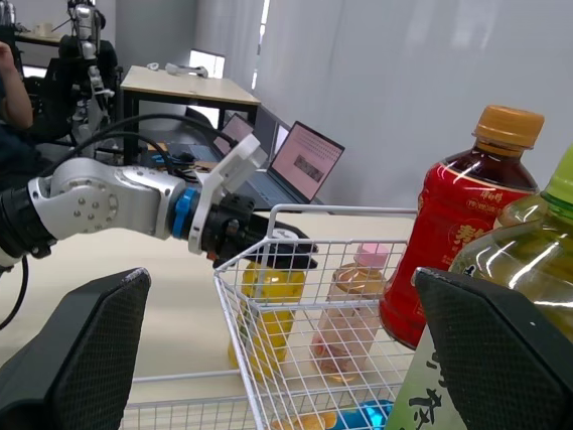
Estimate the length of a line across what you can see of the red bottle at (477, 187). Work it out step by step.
Real size ≈ 14.8 cm
Endpoints: (381, 312), (534, 114)
Size in pixels = √((534 - 381)² + (312 - 114)²) = 250 px
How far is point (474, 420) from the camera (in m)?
0.08
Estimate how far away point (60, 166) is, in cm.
34.3
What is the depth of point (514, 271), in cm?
12.1
